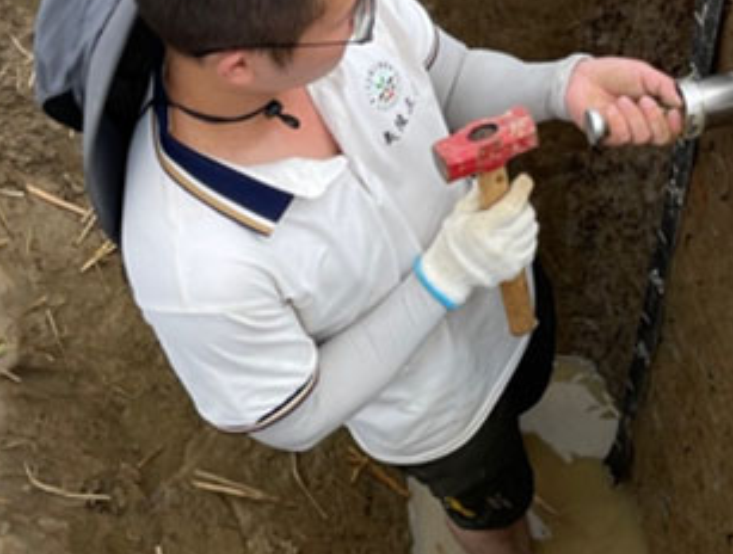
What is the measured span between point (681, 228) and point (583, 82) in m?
0.82

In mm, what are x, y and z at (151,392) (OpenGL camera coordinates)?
(-600, -324, -3113)

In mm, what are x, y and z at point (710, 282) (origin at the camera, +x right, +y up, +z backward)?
(900, -16, -2765)

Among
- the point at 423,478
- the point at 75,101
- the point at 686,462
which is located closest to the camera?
the point at 75,101

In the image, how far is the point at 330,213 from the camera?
185cm

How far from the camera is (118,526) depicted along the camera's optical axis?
286cm

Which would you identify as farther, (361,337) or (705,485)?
(705,485)

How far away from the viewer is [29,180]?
3178mm

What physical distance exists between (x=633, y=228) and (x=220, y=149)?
1.91 meters

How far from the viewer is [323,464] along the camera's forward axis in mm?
3405

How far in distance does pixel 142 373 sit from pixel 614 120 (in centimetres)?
161

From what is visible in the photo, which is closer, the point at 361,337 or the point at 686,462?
the point at 361,337

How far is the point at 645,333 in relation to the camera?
3331mm

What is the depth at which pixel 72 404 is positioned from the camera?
2957mm

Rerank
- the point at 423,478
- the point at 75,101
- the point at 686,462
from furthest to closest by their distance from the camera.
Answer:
1. the point at 686,462
2. the point at 423,478
3. the point at 75,101

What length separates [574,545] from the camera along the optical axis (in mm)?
3714

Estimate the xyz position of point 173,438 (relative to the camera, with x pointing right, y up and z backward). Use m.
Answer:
(-0.54, -0.45, -3.10)

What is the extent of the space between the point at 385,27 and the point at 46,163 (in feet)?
4.95

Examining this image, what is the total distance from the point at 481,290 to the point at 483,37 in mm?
1276

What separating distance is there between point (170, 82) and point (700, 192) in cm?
153

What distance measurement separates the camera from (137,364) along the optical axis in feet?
10.2

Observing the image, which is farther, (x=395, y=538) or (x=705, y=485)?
(x=395, y=538)

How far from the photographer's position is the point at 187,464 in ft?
10.1
